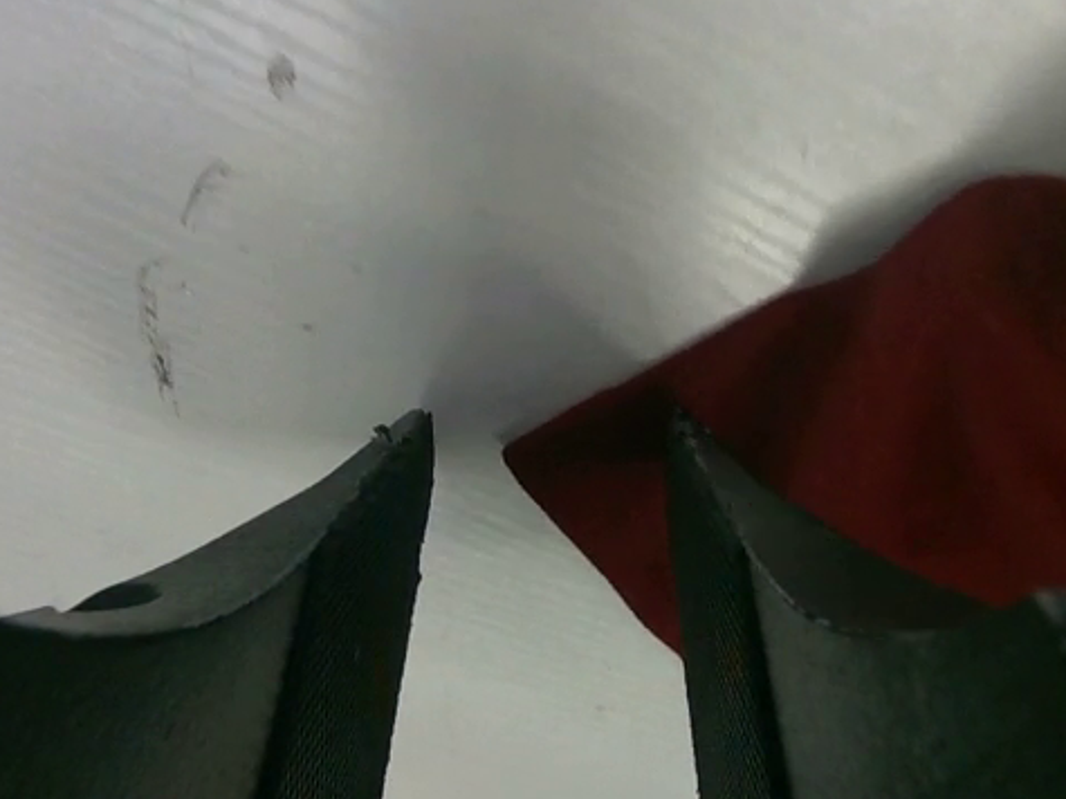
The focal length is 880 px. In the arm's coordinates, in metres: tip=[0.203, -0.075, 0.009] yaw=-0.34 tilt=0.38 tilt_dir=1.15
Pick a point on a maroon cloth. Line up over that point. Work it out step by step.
Maroon cloth: at (1037, 400)
Going straight down, the gripper lands at: (538, 456)
Offset right in the image ≈ 0.077 m
Offset up in the image ≈ 0.020 m
Image right, in the arm's axes = (cos(yaw), sin(yaw)) = (cos(-0.34), sin(-0.34)) = (0.943, -0.333)
Image up, in the arm's axes = (-sin(yaw), cos(yaw)) = (0.333, 0.943)
Move = offset right × image right + offset up × image up = 0.077 × (0.943, -0.333) + 0.020 × (0.333, 0.943) = (0.079, -0.007) m
New position = tip + move = (0.203, -0.075) + (0.079, -0.007) = (0.282, -0.082) m
Length of the move = √(0.079² + (-0.007)²) = 0.079 m
Lined up to begin with (within 0.02 m)? 0.079 ≥ 0.02, so no
